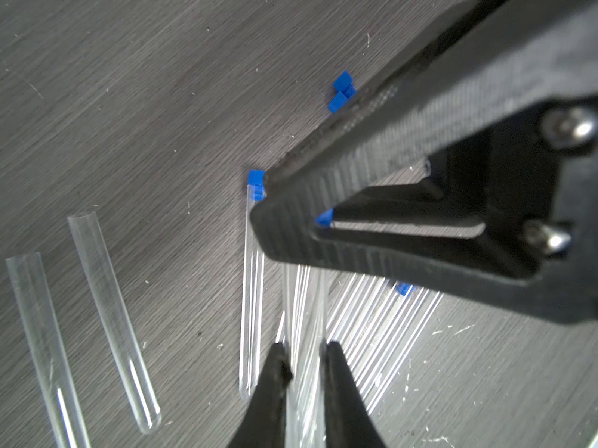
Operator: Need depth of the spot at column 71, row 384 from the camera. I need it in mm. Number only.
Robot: 174
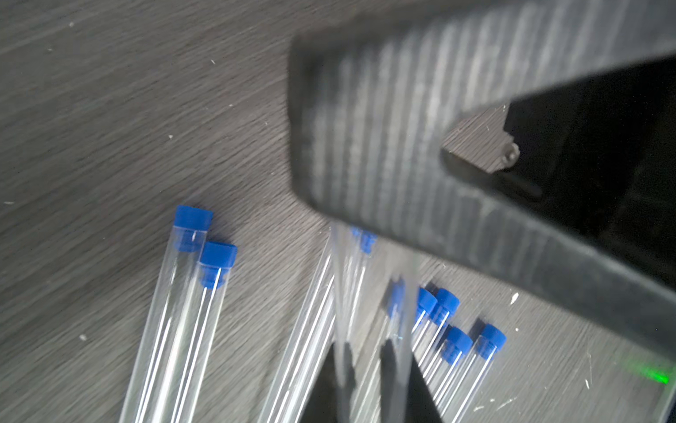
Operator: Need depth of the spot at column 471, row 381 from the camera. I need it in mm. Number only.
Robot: 217
